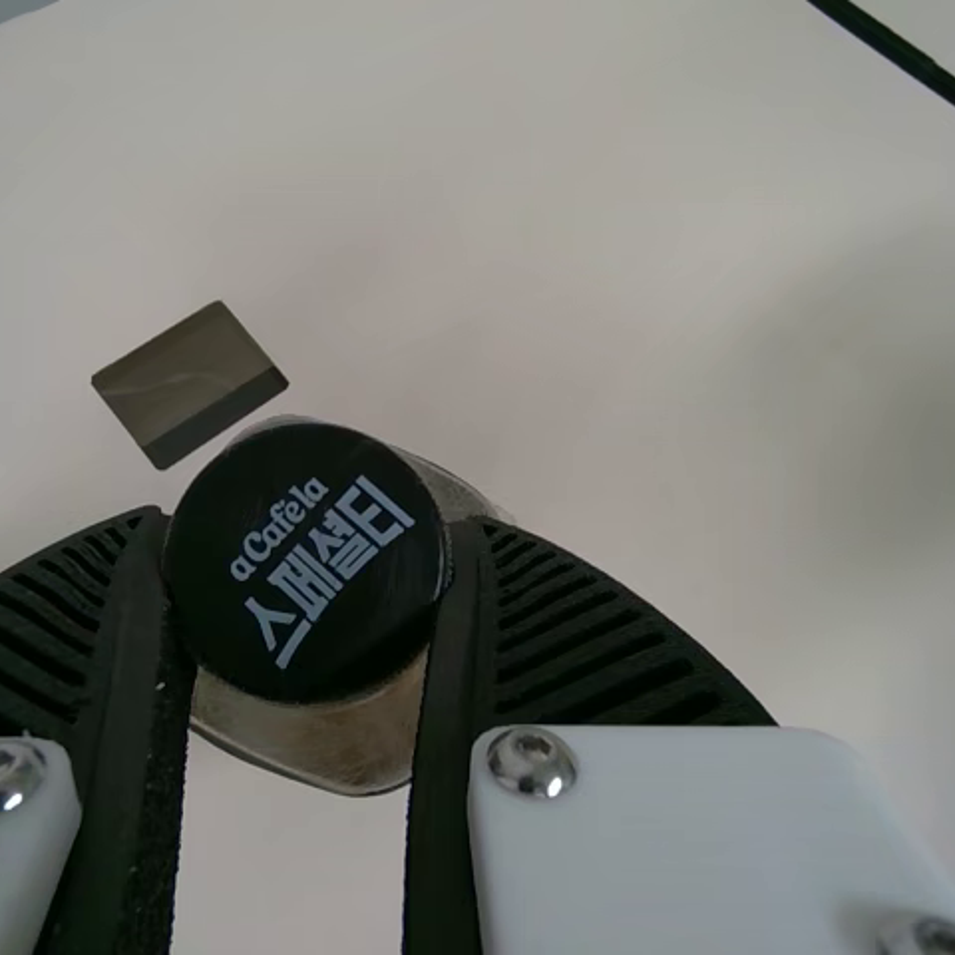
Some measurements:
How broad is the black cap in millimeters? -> About 37 millimetres
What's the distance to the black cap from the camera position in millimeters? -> About 105 millimetres
